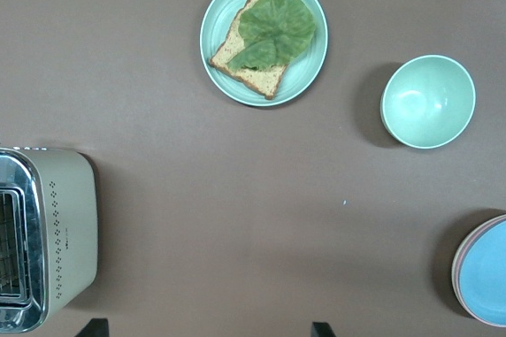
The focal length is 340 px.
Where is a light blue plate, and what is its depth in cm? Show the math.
Position in the image: (486, 273)
Opposite edges: (484, 233), (484, 321)
Span in pixels = 321 - 233 = 88 px
Actual span ≈ 14.9 cm
Distance from the camera = focal length × actual span / span in pixels = 340 × 14.9 / 88 = 57.6 cm
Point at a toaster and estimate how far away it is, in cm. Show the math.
Position in the image: (31, 195)
Opposite edges: (21, 147), (21, 332)
Span in pixels = 332 - 147 = 185 px
Actual span ≈ 25.6 cm
Distance from the camera = focal length × actual span / span in pixels = 340 × 25.6 / 185 = 47.0 cm
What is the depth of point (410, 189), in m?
0.576
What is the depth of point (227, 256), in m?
0.610
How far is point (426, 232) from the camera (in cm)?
58.4
